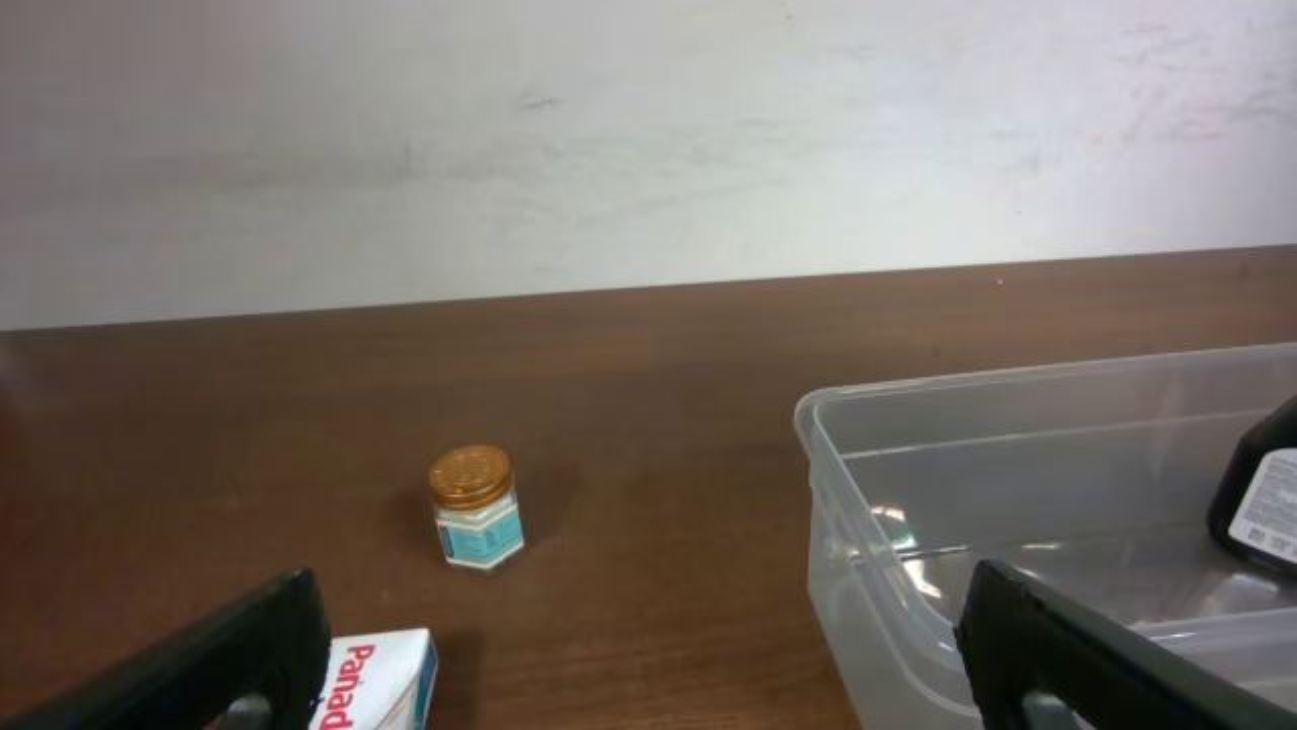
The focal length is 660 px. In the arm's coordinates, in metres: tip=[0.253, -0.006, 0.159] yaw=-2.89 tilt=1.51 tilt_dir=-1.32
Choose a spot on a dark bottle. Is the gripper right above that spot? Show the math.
Dark bottle: at (1253, 505)
Where the gripper would land: below the image
Error right in the image ~ 0.271 m
Error up in the image ~ 0.162 m
Image right, in the arm's axes = (cos(yaw), sin(yaw)) = (cos(-2.89), sin(-2.89)) = (-0.969, -0.249)
Image up, in the arm's axes = (-sin(yaw), cos(yaw)) = (0.249, -0.969)
Move = error right * image right + error up * image up = 0.271 * (-0.969, -0.249) + 0.162 * (0.249, -0.969) = (-0.222, -0.224) m
Target = tip + move = (0.253, -0.006) + (-0.222, -0.224) = (0.031, -0.230) m
Length of the move = sqrt((-0.222)**2 + (-0.224)**2) = 0.315 m
Lined up (within 0.02 m)? 0.315 >= 0.02, so no
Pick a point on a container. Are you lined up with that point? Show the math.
Container: at (471, 475)
Where the gripper would land: below the image
Error right in the image ~ -0.088 m
Error up in the image ~ 0.179 m
Image right, in the arm's axes = (cos(yaw), sin(yaw)) = (cos(-2.89), sin(-2.89)) = (-0.969, -0.249)
Image up, in the arm's axes = (-sin(yaw), cos(yaw)) = (0.249, -0.969)
Move = error right * image right + error up * image up = -0.088 * (-0.969, -0.249) + 0.179 * (0.249, -0.969) = (0.130, -0.152) m
Target = tip + move = (0.253, -0.006) + (0.130, -0.152) = (0.383, -0.158) m
Length of the move = sqrt(0.130**2 + (-0.152)**2) = 0.200 m
Lined up (within 0.02 m)? 0.200 >= 0.02, so no
